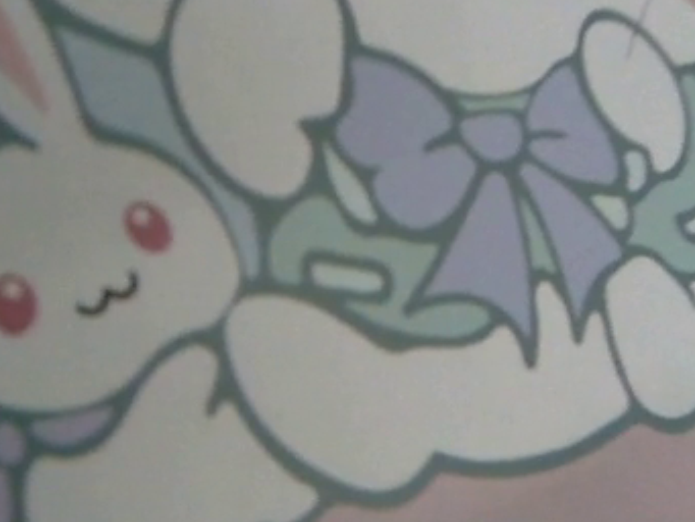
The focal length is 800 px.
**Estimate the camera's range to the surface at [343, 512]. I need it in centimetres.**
6.0

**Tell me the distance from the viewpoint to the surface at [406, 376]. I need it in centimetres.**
6.3

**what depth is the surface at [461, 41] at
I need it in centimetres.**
6.8

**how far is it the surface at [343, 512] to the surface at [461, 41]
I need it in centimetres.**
3.9

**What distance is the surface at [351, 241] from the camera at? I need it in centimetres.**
6.2

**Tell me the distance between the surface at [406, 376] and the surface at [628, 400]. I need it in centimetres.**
2.2

